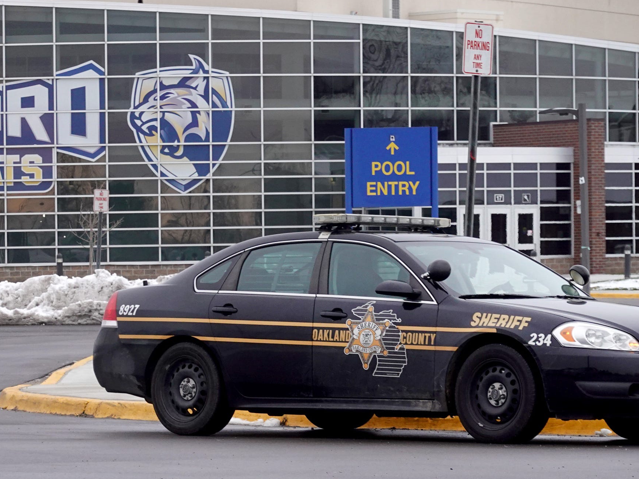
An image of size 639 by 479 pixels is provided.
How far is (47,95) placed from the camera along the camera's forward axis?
46454mm

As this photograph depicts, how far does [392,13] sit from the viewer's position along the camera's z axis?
5584 cm

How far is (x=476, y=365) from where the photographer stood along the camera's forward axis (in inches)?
379

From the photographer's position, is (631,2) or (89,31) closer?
(89,31)

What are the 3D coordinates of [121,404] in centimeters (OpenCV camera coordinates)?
(-183, 153, 1270)

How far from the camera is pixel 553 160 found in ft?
155

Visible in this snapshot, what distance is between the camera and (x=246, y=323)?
10.6 metres

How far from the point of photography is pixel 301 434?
36.6 ft

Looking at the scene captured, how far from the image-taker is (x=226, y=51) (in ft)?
153

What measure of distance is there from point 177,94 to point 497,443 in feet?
124

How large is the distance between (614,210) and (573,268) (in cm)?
3741

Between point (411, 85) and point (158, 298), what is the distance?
37.2 m

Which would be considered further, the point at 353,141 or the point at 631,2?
the point at 631,2

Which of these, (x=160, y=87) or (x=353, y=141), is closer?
(x=353, y=141)

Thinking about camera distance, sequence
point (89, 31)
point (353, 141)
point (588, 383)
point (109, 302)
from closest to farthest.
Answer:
point (588, 383), point (109, 302), point (353, 141), point (89, 31)

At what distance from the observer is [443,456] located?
29.9ft

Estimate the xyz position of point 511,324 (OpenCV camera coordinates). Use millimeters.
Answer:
(1324, 588, 9543)

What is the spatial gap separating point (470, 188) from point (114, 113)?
105 feet

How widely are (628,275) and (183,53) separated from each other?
16.4 meters

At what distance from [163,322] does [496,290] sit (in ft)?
8.79

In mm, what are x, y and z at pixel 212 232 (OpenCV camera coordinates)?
(-3622, -236, 46500)

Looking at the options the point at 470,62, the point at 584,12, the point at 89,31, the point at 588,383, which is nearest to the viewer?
the point at 588,383

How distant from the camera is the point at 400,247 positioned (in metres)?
10.4
